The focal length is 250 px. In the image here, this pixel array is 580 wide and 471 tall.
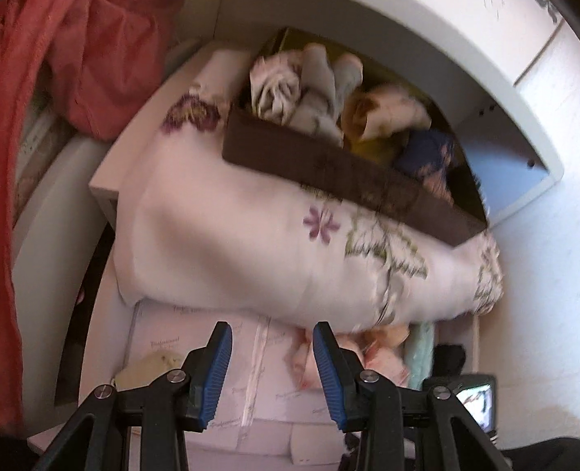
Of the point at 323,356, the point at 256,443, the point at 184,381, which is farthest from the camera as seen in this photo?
the point at 256,443

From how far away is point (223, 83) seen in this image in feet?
0.721

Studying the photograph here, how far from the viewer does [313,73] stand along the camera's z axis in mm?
179

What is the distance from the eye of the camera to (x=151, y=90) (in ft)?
0.733

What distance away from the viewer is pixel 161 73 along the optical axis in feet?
0.740

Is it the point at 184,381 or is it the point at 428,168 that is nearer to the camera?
the point at 184,381

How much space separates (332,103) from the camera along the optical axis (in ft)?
0.624

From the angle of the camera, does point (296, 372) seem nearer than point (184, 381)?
No

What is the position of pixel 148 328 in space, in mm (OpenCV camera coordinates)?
(-152, 99, 226)

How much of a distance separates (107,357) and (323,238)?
22.7 centimetres

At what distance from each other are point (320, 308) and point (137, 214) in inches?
6.39

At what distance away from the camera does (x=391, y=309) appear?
0.213m

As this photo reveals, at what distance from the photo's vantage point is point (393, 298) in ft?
0.692

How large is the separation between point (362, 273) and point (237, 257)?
103 millimetres

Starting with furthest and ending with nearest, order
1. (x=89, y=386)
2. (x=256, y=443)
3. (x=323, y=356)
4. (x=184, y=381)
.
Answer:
(x=256, y=443)
(x=89, y=386)
(x=323, y=356)
(x=184, y=381)

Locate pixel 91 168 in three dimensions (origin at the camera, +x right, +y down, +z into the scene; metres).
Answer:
(-0.195, -0.072, 0.186)

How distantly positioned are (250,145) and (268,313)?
13.7cm

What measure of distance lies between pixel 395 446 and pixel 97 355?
23.4 cm

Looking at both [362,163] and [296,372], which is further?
[296,372]

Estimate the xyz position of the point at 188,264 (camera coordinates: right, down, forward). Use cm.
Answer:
(-7.5, 2.1, 17.4)

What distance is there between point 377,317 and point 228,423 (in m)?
0.188

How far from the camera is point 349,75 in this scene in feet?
0.622

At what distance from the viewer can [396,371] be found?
0.243 meters
